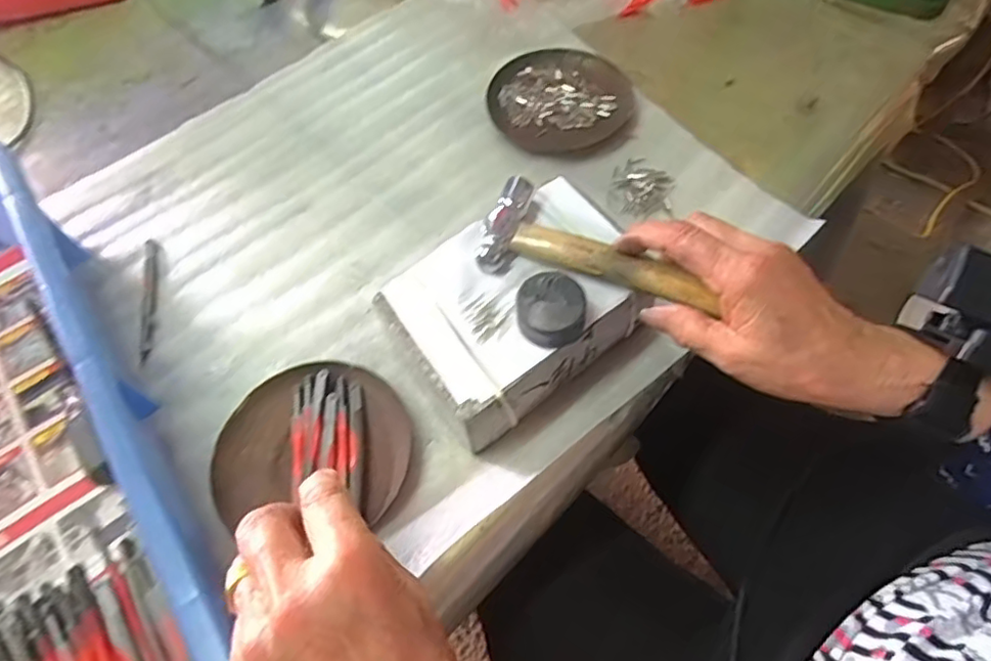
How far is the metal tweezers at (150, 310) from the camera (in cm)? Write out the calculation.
Edge pixels: (153, 239), (145, 365)
Real size across the line of sight ~ 8.9 cm
Size in the image = sqrt((153 - 145)**2 + (365 - 239)**2) = 126 px
Focal length ~ 610 px
Depth = focal length * real size / size in the image = 610 * 8.9 / 126 = 43.1 cm
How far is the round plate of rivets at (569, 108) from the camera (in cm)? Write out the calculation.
Edge pixels: (486, 101), (635, 101)
Real size across the line of sight ~ 12.2 cm
Size in the image = 635 - 486 = 149 px
Depth = focal length * real size / size in the image = 610 * 12.2 / 149 = 49.9 cm
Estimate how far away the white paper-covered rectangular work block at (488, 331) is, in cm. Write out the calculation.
Edge pixels: (423, 369), (620, 233)
Real size across the line of sight ~ 14.7 cm
Size in the image = sqrt((620 - 423)**2 + (369 - 233)**2) = 239 px
Depth = focal length * real size / size in the image = 610 * 14.7 / 239 = 37.5 cm
